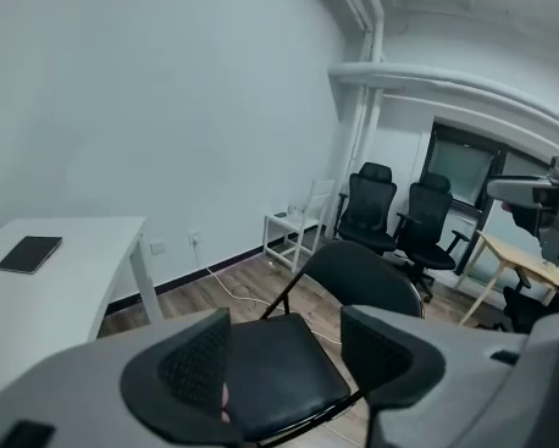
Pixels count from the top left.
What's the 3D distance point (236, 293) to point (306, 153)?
~1563 millimeters
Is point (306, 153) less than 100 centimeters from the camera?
no
